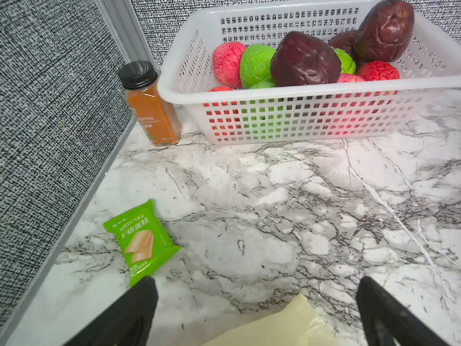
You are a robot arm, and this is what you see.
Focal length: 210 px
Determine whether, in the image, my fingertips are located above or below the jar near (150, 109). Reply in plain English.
In the image, the fingertips are below the jar near (150, 109).
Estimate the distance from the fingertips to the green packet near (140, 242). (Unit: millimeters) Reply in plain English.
Distance from the fingertips to the green packet near (140, 242): 169 millimeters.
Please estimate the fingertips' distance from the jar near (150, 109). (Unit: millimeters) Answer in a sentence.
Measured at the fingertips, my distance to the jar near (150, 109) is 250 millimeters.
